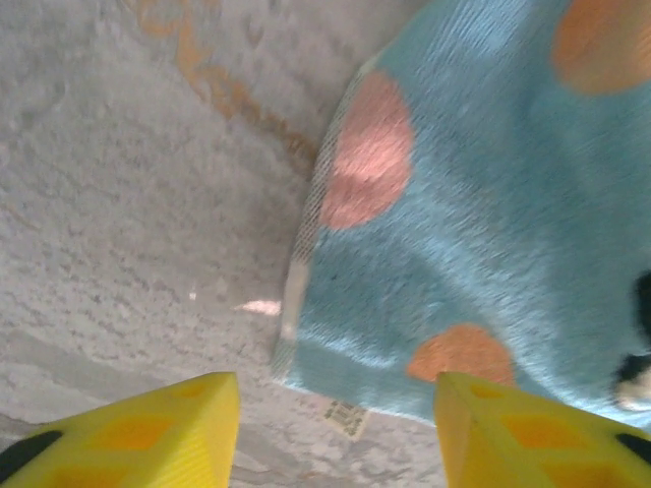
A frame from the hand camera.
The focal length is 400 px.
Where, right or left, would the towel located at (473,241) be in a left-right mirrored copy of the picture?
Left
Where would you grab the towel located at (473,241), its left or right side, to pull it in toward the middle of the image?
Left
